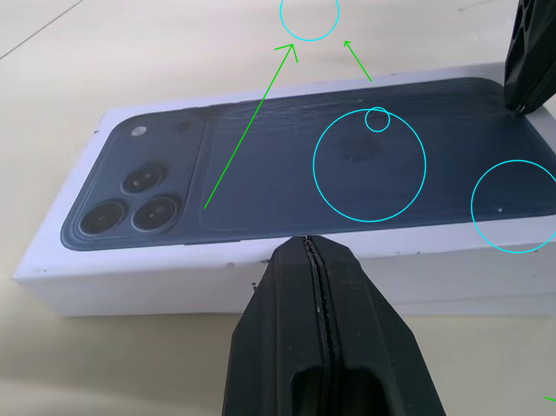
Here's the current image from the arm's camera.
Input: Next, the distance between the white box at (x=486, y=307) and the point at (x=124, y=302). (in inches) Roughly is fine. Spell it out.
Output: Four inches
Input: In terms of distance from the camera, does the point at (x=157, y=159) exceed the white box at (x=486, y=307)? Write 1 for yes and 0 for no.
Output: 1
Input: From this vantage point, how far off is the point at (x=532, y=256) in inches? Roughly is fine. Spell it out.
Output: Four inches
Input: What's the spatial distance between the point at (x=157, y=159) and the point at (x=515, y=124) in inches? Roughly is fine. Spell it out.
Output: Five inches
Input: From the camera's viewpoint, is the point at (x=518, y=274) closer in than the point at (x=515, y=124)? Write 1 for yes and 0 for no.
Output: 1
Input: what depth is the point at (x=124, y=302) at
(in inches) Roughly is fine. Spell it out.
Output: Five inches
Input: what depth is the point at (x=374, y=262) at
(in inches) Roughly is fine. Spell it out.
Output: Four inches
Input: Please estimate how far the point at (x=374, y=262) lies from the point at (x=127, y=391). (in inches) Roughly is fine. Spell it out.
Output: Three inches
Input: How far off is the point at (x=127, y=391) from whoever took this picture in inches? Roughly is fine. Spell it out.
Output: Four inches
